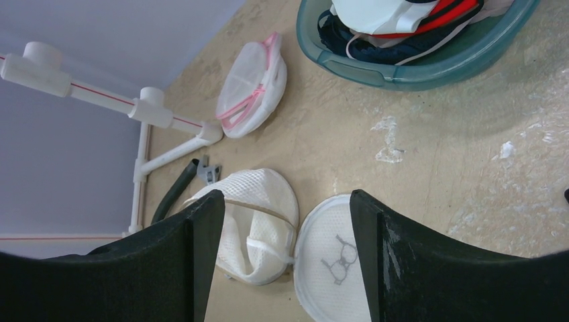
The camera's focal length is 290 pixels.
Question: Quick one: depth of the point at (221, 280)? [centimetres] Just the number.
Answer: 50.9

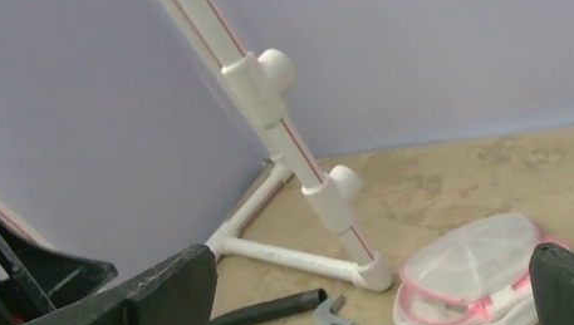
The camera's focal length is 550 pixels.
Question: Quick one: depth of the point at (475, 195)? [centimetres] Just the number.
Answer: 68.7

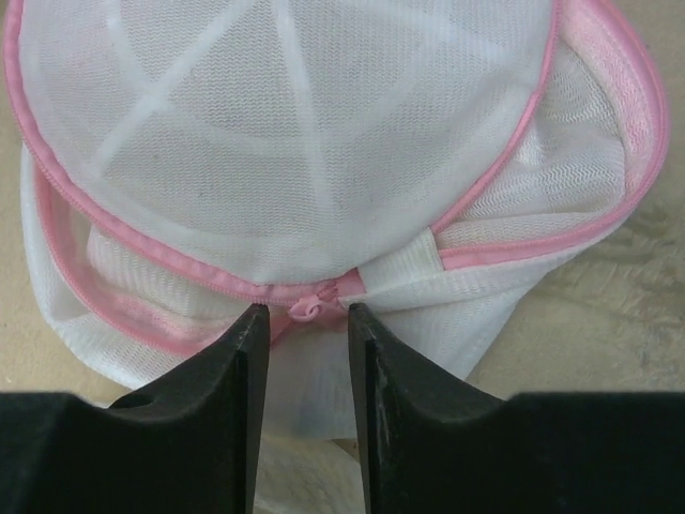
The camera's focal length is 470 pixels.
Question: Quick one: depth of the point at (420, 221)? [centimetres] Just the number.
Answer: 13.2

